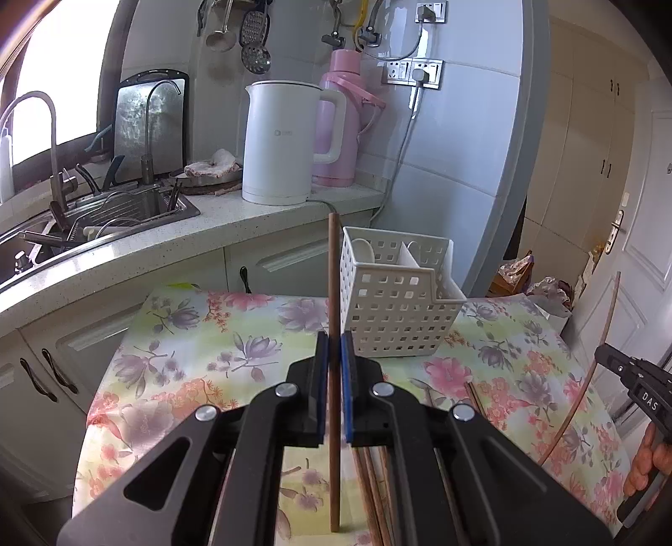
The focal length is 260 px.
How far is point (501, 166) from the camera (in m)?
0.453
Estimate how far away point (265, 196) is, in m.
0.481
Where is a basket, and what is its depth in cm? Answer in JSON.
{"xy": [402, 300], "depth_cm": 27.1}
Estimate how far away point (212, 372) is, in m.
0.273
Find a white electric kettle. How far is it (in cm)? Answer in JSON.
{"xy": [278, 160], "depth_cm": 44.7}
